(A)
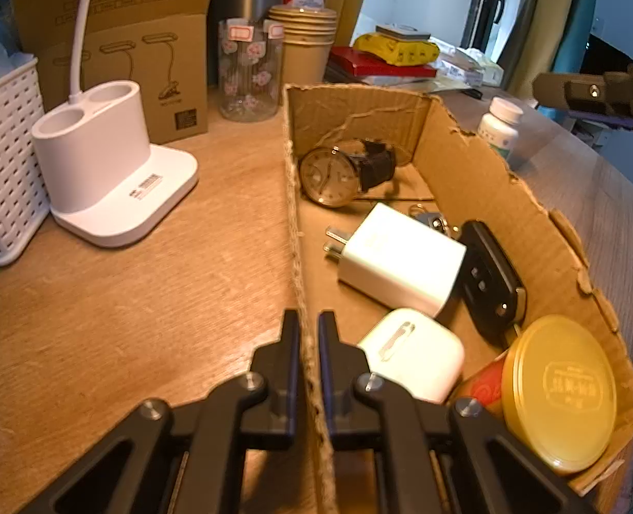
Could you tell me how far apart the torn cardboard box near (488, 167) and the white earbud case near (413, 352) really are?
Looks like 5.0 in.
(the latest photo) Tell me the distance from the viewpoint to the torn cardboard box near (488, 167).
6.8 in or so.
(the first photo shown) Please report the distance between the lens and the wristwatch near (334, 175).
Looks like 7.7 in.
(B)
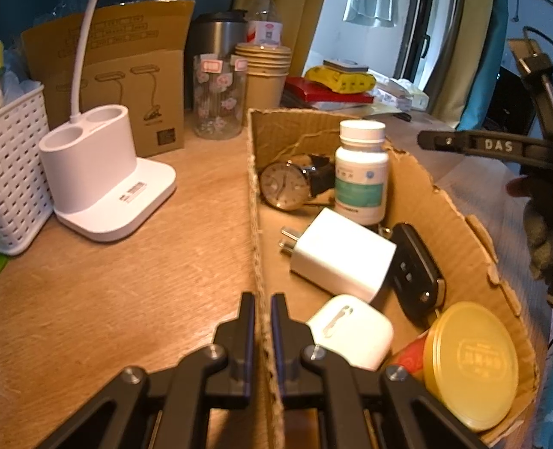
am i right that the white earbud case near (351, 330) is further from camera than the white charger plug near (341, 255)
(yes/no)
No.
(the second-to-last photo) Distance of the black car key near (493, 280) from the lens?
The black car key near (493, 280) sits about 5.8 in away.
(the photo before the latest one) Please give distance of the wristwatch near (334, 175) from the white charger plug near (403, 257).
Approximately 3.0 in.
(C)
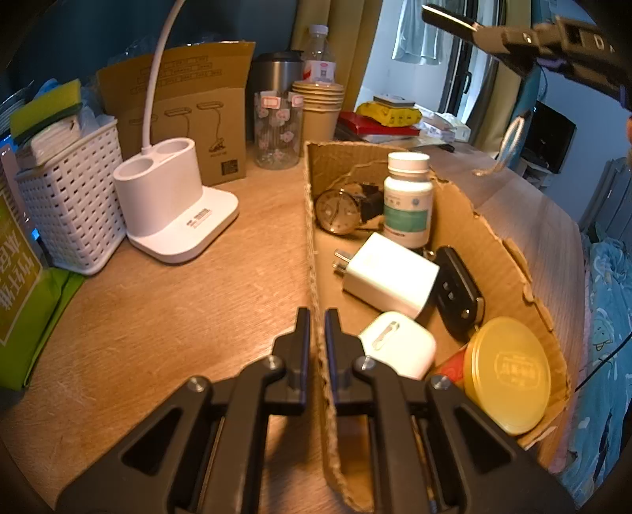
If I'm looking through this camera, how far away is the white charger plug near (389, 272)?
6.0 in or so.
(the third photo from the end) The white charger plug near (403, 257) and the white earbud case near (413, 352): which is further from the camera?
The white charger plug, I'd say.
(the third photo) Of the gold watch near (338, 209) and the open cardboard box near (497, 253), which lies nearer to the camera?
The open cardboard box is nearer.
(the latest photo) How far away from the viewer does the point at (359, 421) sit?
Close to 4.3 in.
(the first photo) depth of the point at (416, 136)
Somewhere near 9.7 in.
